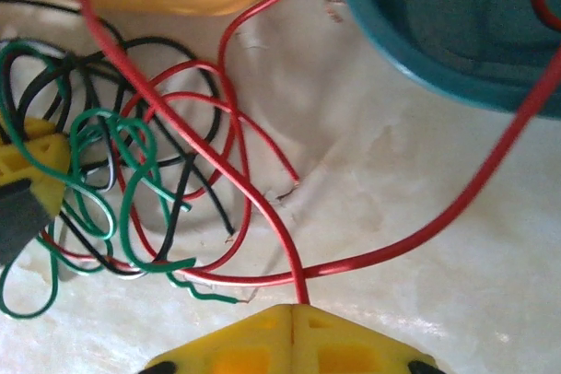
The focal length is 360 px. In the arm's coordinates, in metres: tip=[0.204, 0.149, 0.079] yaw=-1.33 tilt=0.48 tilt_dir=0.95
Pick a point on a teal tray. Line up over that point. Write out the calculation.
Teal tray: at (426, 67)
Where the gripper would land: (341, 252)
Offset right in the image ≈ 0.032 m
Offset up in the image ≈ 0.063 m
Image right, in the arm's axes = (cos(yaw), sin(yaw)) = (cos(-1.33), sin(-1.33)) = (0.238, -0.971)
Image up, in the arm's axes = (-sin(yaw), cos(yaw)) = (0.971, 0.238)
Move = offset right × image right + offset up × image up = 0.032 × (0.238, -0.971) + 0.063 × (0.971, 0.238) = (0.069, -0.016) m
Goal = tip + move = (0.204, 0.149) + (0.069, -0.016) = (0.273, 0.133) m
Distance to move = √(0.069² + (-0.016)²) = 0.071 m
Lined up already (within 0.02 m)? 0.071 ≥ 0.02, so no
